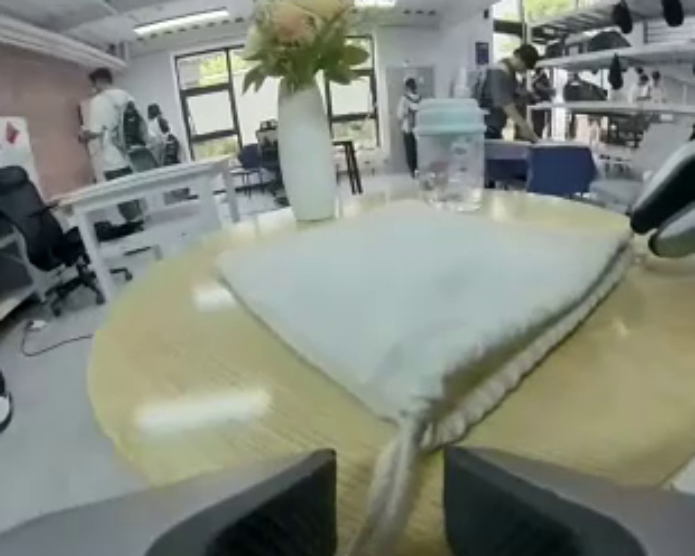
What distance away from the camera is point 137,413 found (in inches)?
6.41

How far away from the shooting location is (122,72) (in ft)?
15.341

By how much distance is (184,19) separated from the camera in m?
3.715

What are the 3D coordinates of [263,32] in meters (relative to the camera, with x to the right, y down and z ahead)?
(-0.105, -0.287, 0.348)

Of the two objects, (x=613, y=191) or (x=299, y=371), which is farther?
(x=613, y=191)

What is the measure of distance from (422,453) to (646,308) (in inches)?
7.55

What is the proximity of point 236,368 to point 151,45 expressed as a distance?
6.644 meters

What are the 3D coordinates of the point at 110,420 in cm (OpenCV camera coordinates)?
(-13.0, 7.6, 16.0)

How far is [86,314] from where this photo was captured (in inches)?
84.49

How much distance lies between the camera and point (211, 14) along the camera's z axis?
3.792 meters

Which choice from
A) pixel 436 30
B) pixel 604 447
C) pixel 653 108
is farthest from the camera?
pixel 436 30

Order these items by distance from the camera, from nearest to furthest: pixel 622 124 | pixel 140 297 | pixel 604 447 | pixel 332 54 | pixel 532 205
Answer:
pixel 604 447, pixel 140 297, pixel 332 54, pixel 532 205, pixel 622 124

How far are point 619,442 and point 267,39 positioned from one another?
475 millimetres

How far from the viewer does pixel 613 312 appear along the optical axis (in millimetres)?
184

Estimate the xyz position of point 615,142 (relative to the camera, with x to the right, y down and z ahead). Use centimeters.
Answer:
(339.7, -180.6, 338.9)

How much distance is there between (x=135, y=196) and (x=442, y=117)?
1274mm

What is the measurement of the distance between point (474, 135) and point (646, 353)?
34.0cm

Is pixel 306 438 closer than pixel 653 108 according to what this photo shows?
Yes

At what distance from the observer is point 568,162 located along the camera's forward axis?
2.247m

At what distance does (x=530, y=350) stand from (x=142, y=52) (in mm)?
6788

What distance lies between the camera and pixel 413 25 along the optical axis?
4812 mm

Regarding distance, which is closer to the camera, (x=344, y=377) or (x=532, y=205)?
(x=344, y=377)

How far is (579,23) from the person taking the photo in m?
2.375
